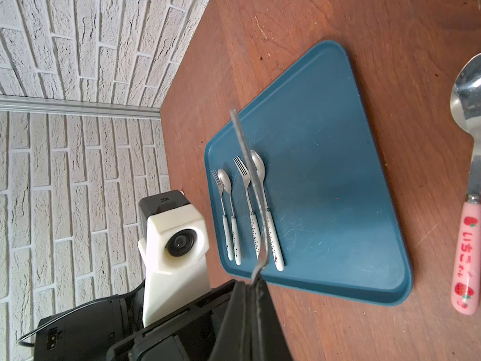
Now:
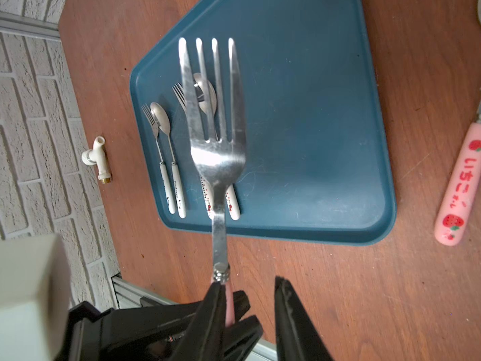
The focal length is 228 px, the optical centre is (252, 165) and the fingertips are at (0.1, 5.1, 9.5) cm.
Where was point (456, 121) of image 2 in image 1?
[454, 198]
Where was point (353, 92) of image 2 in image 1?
[366, 169]
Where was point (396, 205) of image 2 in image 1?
[412, 270]
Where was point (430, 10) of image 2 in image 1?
[418, 111]
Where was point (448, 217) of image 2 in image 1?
[458, 286]
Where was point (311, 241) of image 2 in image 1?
[345, 298]
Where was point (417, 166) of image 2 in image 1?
[428, 235]
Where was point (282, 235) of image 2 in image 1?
[320, 289]
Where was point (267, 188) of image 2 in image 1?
[305, 245]
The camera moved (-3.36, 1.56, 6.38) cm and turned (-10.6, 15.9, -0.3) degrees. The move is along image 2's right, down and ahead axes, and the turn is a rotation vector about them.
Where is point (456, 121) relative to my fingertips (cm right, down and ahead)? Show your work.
Same point in image 1: (454, 198)
Lens distortion: small
Corrected for the turn = (454, 198) rotated by (10.6, -15.9, 0.3) degrees = (360, 154)
Disparity in x = 360 − 456 = -96 px
Pixels from centre = 360 − 252 = 108 px
Depth = (focal length × move right − pixels from centre × move ahead) / disparity = (228 × (-3.36) − 108 × 6.38) / (-96) = (-766.08 − 689.04) / (-96) = -1455.12 / (-96) = 15.2 cm
Right of the camera ≈ 13.7 cm
Down from the camera ≈ -2.8 cm
Offset = (right, down, depth) − fingertips = (13.7, -2.8, 15.2) − (0.1, 5.1, 9.5) = (13.6, -7.9, 5.7) cm
Between the fingers? no
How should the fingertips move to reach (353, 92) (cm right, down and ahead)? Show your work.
Same point in image 1: (366, 169)
Lens distortion: small
Corrected for the turn = (366, 169) rotated by (10.6, -15.9, 0.3) degrees = (296, 128)
Disparity in x = 296 − 353 = -57 px
Pixels from centre = 296 − 252 = 44 px
Depth = (focal length × move right − pixels from centre × move ahead) / disparity = (228 × (-3.36) − 44 × 6.38) / (-57) = (-766.08 − 280.72) / (-57) = -1046.8 / (-57) = 18.4 cm
Right of the camera ≈ 8.2 cm
Down from the camera ≈ -5.5 cm
Offset = (right, down, depth) − fingertips = (8.2, -5.5, 18.4) − (0.1, 5.1, 9.5) = (8.1, -10.6, 8.9) cm
Between the fingers? no
